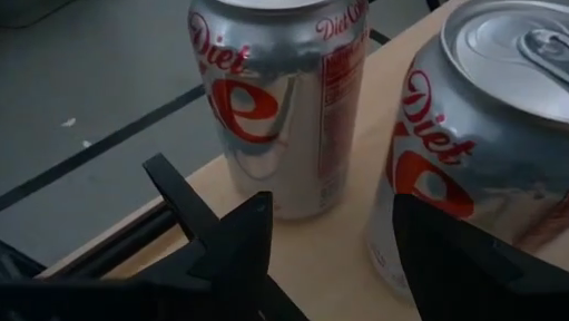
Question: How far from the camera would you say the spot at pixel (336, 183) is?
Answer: 0.183 meters

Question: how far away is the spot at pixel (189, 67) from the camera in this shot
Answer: 1.792 meters

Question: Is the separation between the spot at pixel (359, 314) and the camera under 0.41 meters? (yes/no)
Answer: yes

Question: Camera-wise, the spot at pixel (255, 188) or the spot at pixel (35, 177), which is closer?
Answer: the spot at pixel (255, 188)

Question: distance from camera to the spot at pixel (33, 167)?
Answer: 1.477 meters

